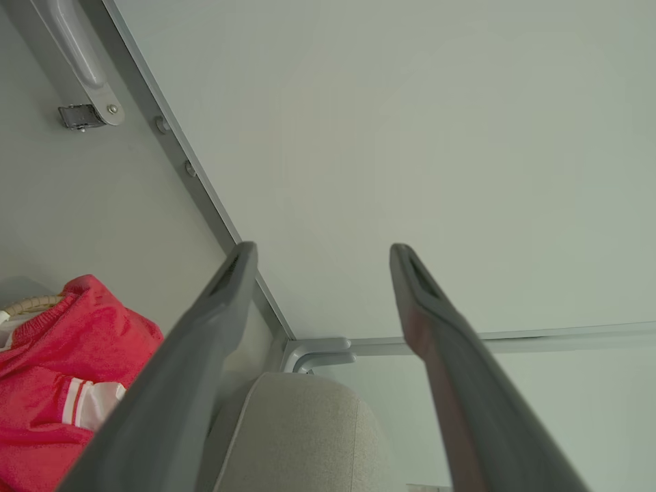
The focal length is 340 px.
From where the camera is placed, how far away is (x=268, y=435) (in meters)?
0.579

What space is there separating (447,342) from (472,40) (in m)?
0.519

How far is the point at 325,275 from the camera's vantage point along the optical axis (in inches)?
31.24

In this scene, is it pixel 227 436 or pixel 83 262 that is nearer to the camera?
pixel 83 262

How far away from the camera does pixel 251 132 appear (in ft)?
1.941

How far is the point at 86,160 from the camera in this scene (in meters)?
0.504

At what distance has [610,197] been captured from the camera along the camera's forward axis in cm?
56.2

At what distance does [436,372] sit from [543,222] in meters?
0.661

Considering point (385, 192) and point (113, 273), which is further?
point (385, 192)

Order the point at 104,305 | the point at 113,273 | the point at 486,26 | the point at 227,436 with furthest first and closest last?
1. the point at 227,436
2. the point at 113,273
3. the point at 486,26
4. the point at 104,305

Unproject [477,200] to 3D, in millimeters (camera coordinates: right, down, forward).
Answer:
(273, -84, 609)

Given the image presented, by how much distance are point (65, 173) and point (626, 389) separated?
134.2cm

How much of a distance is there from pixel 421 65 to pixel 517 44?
0.421ft

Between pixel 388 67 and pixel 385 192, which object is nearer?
pixel 388 67

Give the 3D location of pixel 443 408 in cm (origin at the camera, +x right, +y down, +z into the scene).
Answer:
(2.5, 3.5, 7.2)

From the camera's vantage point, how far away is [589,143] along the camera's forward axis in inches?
20.14

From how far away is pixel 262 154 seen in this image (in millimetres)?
617

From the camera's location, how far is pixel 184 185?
2.333ft

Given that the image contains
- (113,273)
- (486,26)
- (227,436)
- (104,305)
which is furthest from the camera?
(227,436)

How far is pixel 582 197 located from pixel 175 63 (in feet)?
2.398

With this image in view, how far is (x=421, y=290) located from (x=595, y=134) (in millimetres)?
596

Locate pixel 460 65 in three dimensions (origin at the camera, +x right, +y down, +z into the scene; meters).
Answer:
(0.195, -0.263, 0.476)

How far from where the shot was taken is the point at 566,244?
0.638m
